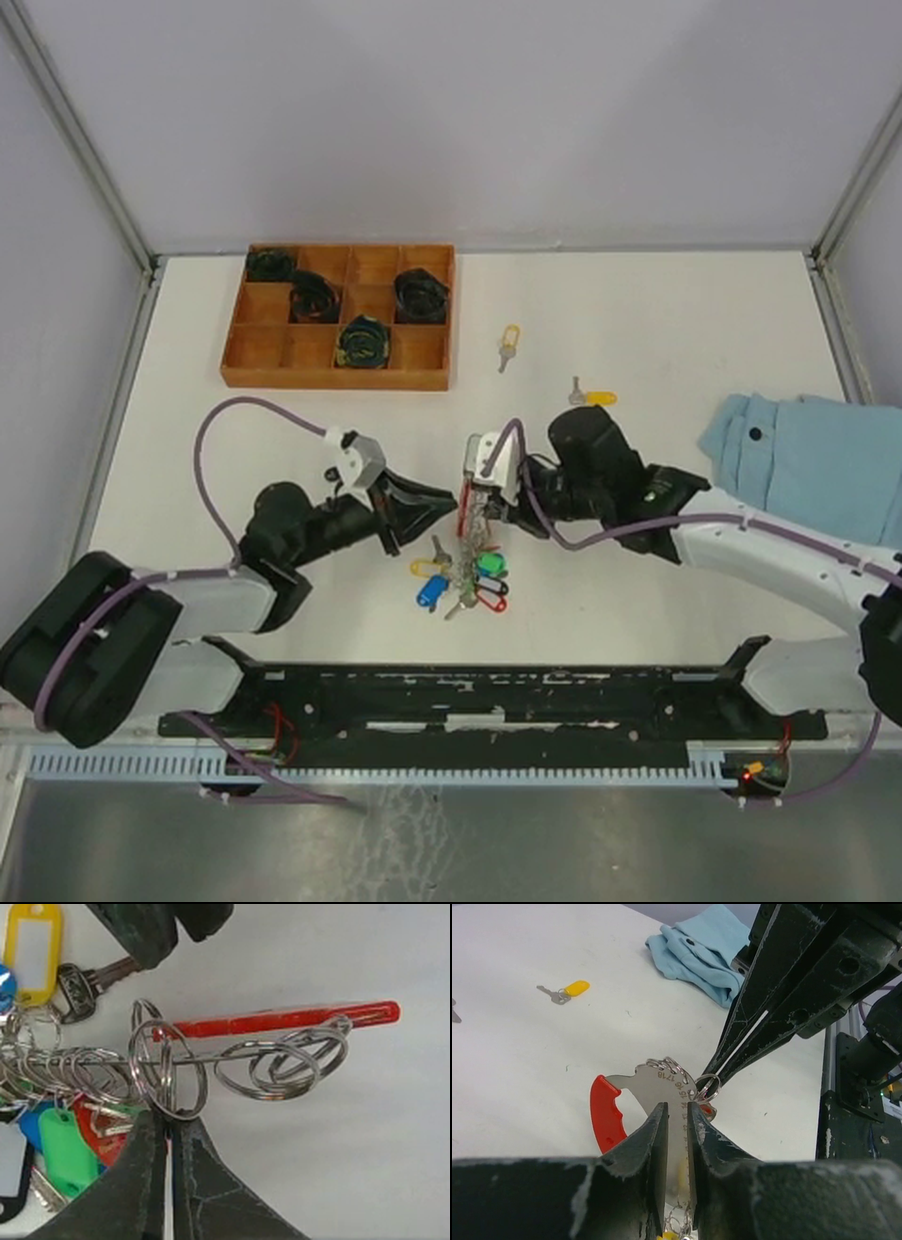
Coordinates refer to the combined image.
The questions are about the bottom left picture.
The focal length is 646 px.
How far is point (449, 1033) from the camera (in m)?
0.289
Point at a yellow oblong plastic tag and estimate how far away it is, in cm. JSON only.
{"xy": [33, 949], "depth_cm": 26.5}
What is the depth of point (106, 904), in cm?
12.6
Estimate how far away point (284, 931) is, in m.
0.283
